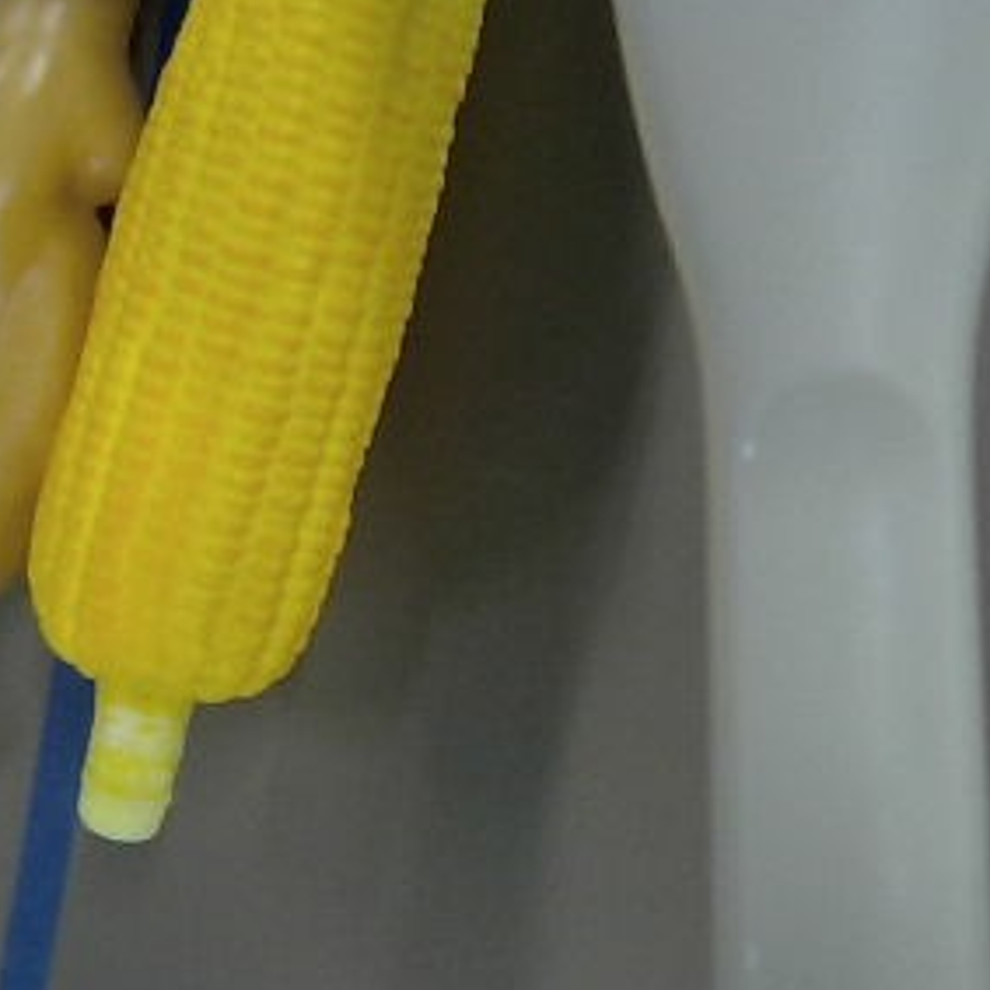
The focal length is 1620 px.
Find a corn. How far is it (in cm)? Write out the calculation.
Pixel: (257, 295)
Edges: (129, 172), (423, 252)
Apparent size = √((423 - 129)² + (252 - 172)²) = 305 px
Physical size ≈ 4.7 cm
Depth = focal length × physical size / apparent size = 1620 × 4.7 / 305 = 25.0 cm
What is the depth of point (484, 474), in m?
0.29
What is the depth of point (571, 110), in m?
0.28
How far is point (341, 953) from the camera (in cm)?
31.0
